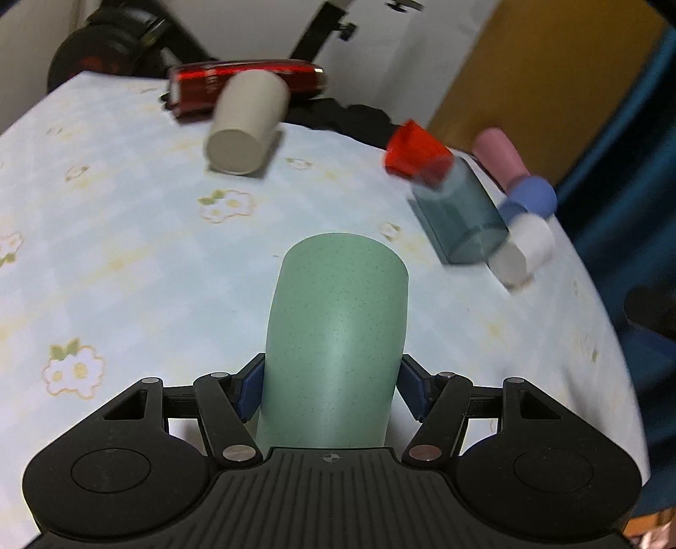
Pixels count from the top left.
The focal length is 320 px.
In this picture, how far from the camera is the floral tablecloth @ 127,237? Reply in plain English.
I'd estimate 184 mm.
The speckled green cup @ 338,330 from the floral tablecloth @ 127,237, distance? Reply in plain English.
They're about 172 mm apart.
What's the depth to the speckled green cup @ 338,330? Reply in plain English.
It's about 116 mm away.
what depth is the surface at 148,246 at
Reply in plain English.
The camera is 187 mm from the surface at 148,246.
